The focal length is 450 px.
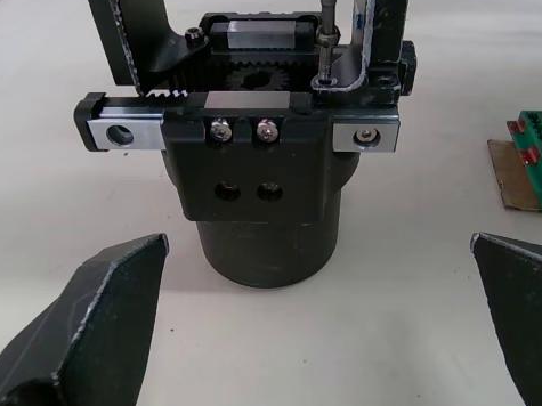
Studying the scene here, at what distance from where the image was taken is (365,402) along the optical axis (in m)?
0.118

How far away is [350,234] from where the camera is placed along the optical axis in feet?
0.527

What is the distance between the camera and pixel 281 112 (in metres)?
0.096

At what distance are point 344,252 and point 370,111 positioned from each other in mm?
65

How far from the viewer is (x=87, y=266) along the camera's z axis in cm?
7.6

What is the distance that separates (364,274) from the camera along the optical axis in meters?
0.147

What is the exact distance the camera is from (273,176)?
0.101 meters

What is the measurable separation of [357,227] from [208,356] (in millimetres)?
69

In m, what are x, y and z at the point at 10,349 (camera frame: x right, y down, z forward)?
(-0.035, 0.020, 0.061)

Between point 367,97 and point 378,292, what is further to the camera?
point 378,292

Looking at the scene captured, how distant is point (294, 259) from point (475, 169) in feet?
0.312

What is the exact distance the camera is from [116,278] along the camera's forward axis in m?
0.074

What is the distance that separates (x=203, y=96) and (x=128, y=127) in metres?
0.020

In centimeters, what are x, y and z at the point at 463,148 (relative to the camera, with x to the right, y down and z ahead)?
(8.3, -2.3, 19.1)

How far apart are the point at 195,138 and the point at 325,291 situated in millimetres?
72

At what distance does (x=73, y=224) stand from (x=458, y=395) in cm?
14.2

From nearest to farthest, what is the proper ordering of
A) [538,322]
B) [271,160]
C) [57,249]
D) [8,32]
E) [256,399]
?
[538,322], [271,160], [256,399], [57,249], [8,32]

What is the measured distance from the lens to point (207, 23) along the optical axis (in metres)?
0.130

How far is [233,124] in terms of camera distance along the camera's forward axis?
0.318ft

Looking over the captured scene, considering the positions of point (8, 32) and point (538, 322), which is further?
point (8, 32)

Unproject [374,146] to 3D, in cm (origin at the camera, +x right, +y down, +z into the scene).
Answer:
(2.4, -1.3, 10.5)

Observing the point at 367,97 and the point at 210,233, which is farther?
the point at 210,233

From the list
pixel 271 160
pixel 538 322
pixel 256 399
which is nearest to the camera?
pixel 538 322
